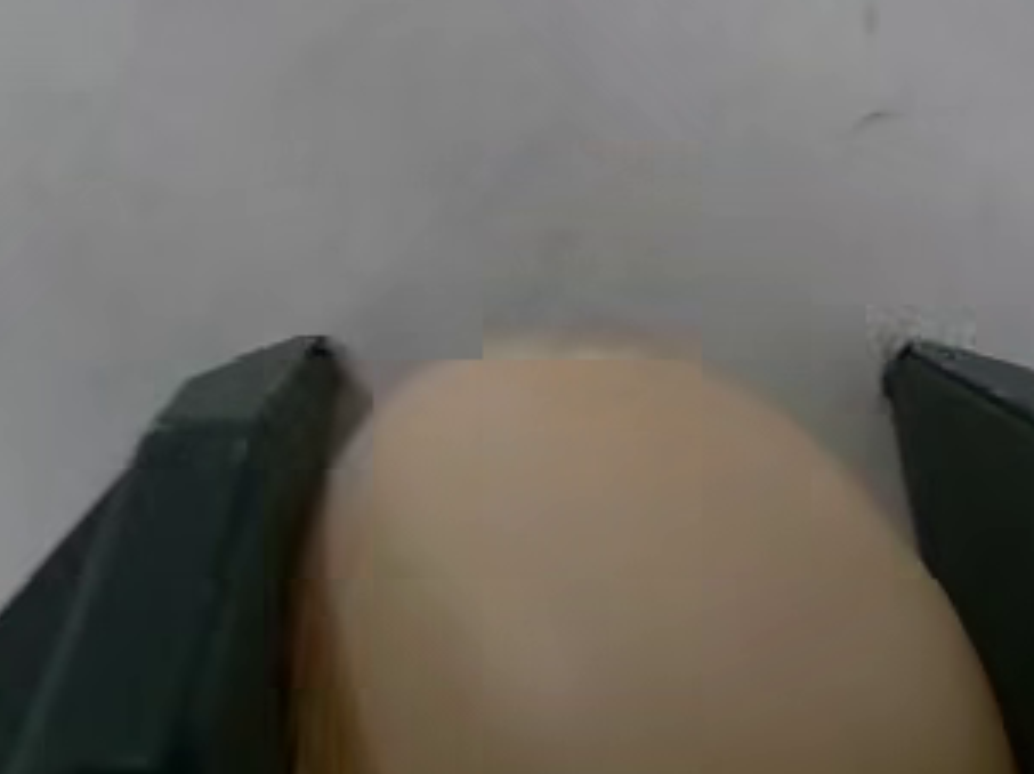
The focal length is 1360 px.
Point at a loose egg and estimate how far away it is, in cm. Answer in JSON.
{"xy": [638, 696], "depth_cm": 6.7}
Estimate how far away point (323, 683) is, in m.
0.078
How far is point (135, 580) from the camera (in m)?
0.067
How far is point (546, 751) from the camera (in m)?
0.068
